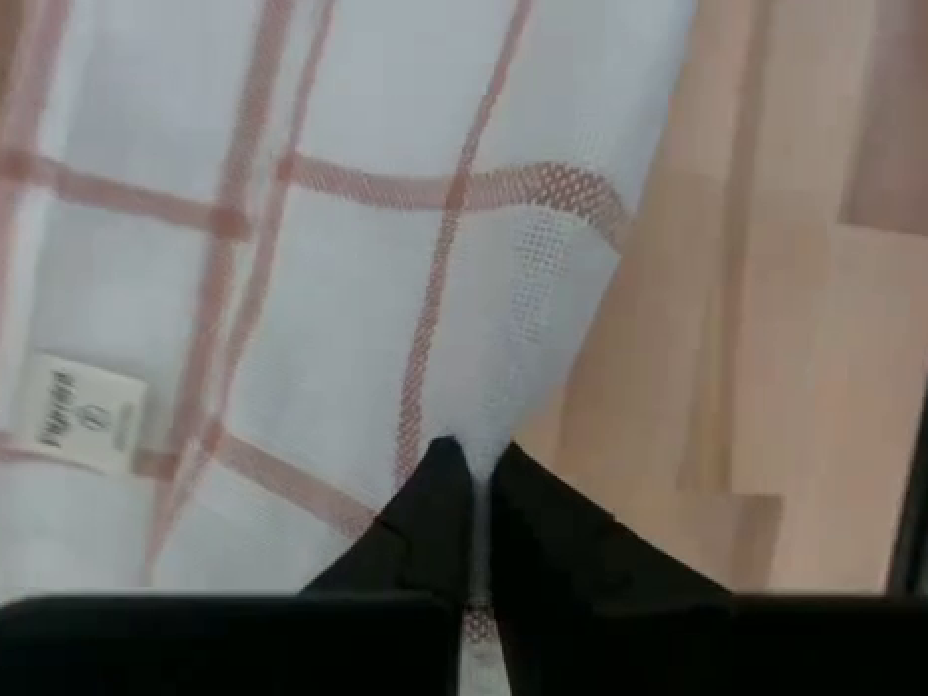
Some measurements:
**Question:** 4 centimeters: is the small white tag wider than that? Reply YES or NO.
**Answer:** NO.

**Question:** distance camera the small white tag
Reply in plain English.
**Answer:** 16.2 centimeters or so.

